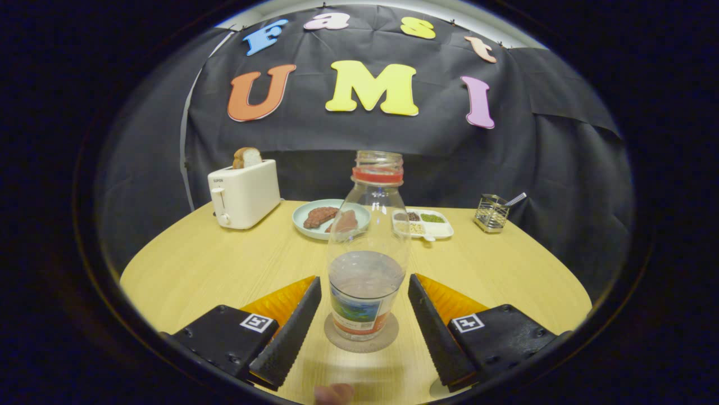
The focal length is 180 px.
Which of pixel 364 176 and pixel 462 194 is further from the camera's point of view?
pixel 462 194

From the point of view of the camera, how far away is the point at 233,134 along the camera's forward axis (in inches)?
21.08

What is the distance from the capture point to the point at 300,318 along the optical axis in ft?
0.29

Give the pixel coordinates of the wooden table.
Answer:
[196, 270]

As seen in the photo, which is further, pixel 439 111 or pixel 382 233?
pixel 439 111

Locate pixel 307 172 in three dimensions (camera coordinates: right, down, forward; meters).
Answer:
(-0.203, -0.152, 0.626)

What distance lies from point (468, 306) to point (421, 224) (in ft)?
1.22

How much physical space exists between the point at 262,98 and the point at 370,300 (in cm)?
79.9

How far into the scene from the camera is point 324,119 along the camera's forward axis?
1.879 ft

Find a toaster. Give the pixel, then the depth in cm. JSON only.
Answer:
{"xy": [243, 193], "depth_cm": 35.5}

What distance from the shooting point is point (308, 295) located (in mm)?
112

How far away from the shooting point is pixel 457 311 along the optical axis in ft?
0.27

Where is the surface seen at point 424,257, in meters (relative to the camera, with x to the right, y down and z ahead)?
(0.123, 0.113, 0.349)

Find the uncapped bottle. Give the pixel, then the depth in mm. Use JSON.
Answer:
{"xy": [366, 247], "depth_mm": 112}

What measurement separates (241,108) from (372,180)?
0.77m

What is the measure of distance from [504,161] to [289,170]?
97.2cm

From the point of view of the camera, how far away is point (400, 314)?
221mm

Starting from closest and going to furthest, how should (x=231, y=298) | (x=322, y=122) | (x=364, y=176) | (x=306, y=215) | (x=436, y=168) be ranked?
(x=364, y=176)
(x=231, y=298)
(x=306, y=215)
(x=322, y=122)
(x=436, y=168)

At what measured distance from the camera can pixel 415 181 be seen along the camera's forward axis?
0.70 meters

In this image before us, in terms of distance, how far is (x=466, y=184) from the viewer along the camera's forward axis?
2.365ft

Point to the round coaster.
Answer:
(361, 346)
